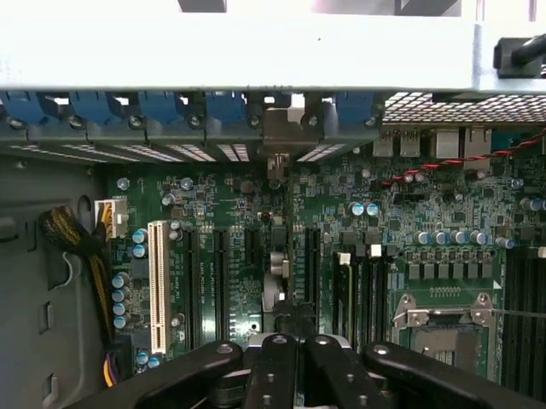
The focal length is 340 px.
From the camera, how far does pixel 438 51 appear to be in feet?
0.254

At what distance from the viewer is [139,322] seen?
225 mm

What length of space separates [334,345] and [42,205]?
0.500 feet

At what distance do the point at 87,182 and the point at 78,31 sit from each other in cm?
15.5

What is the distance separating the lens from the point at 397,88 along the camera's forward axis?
78 millimetres

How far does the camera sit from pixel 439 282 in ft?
0.769

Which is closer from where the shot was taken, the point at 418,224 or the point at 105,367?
the point at 105,367

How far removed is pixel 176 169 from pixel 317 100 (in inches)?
5.29

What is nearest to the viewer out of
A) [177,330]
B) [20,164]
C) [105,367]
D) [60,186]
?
[20,164]

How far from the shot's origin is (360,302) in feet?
0.754

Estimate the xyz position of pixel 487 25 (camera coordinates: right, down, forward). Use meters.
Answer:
(0.051, -0.043, 0.078)

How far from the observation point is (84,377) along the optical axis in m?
0.202

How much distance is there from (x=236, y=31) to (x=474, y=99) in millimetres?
70

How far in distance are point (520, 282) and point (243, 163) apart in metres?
0.212

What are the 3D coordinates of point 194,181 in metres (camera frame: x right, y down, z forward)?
(-0.051, -0.018, 0.224)

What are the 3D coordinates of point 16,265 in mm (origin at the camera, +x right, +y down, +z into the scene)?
(-114, 25, 148)

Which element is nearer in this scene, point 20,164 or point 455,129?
point 20,164

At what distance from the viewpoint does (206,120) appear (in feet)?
0.376

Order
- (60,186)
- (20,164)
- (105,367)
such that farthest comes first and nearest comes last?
(105,367), (60,186), (20,164)

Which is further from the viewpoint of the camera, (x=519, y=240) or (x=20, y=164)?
(x=519, y=240)

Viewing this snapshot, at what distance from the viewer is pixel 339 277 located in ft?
0.727

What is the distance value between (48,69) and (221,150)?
81 millimetres

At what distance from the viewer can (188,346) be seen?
227 mm
